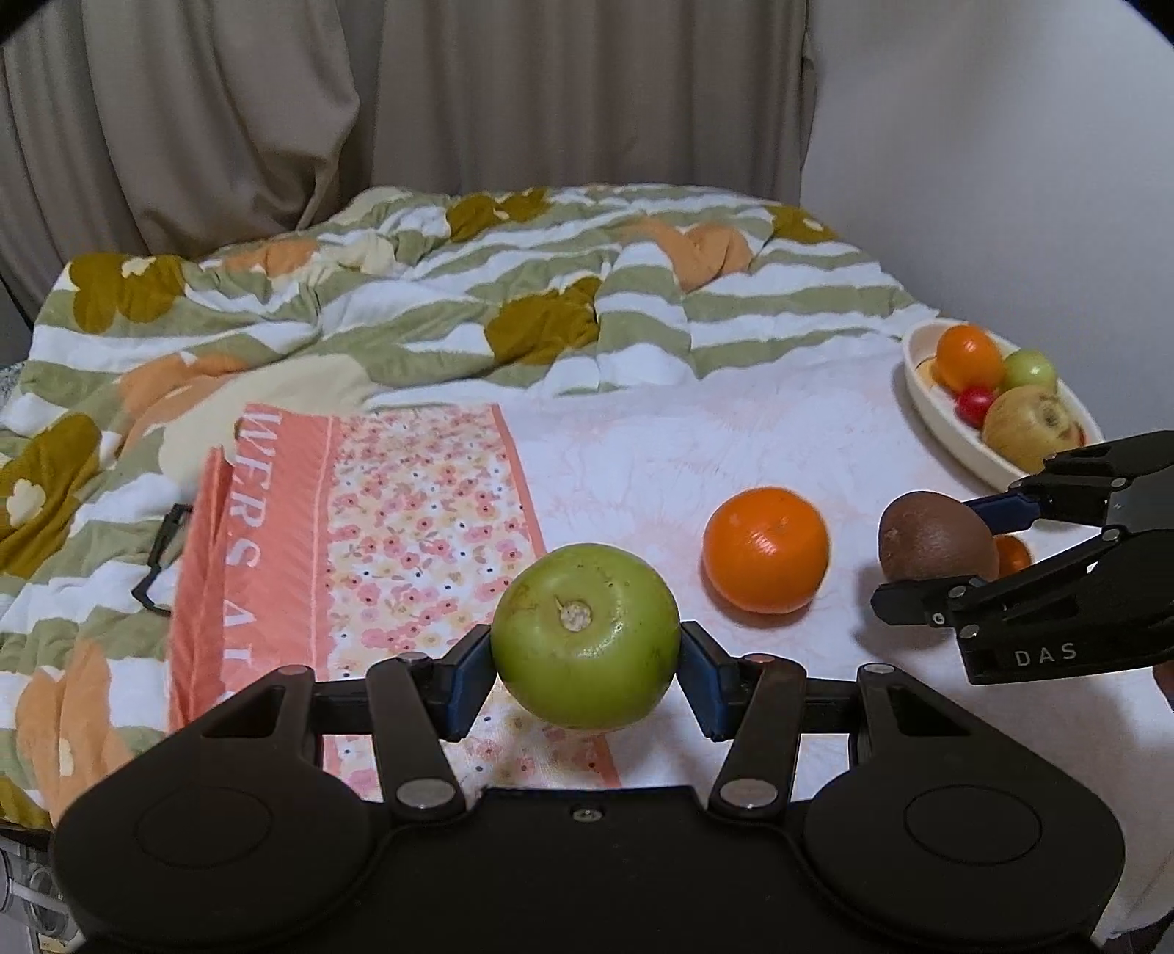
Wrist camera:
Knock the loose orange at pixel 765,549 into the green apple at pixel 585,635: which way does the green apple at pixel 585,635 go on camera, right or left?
left
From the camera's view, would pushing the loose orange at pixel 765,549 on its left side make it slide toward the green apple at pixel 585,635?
no
